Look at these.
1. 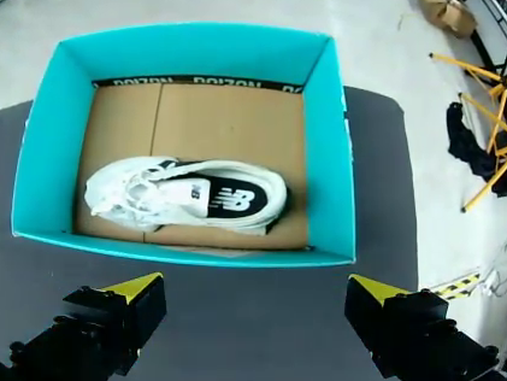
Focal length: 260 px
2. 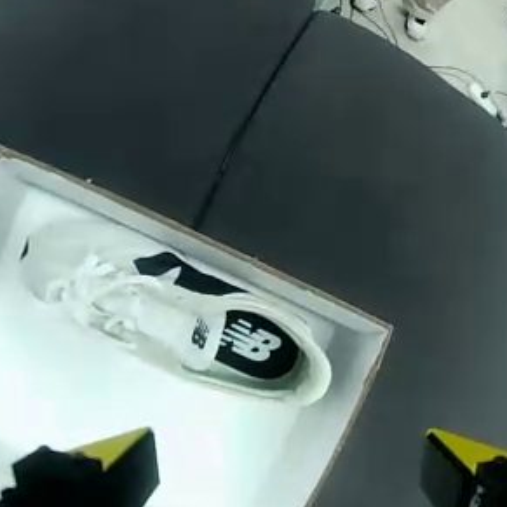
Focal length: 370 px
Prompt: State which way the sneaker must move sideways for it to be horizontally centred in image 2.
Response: left

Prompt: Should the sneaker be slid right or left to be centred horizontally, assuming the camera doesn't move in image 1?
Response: right

